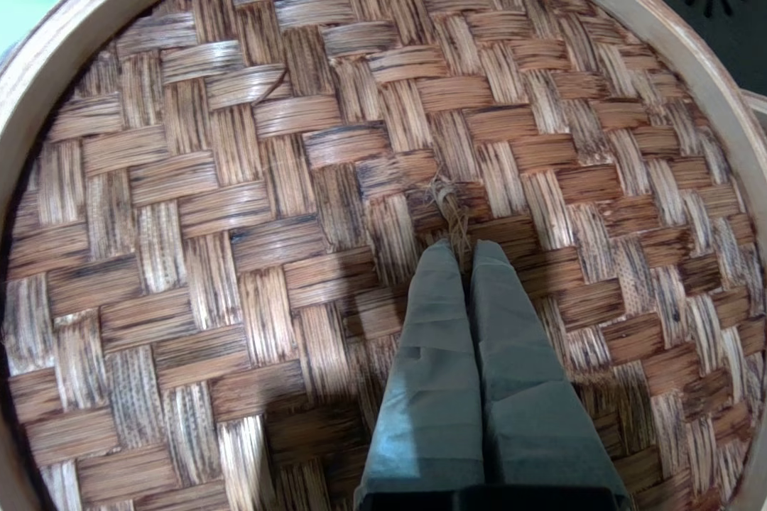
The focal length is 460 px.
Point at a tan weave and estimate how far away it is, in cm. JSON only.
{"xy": [252, 212], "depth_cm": 14.5}
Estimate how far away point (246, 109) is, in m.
0.15
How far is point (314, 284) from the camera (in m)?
0.14
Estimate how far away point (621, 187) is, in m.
0.17
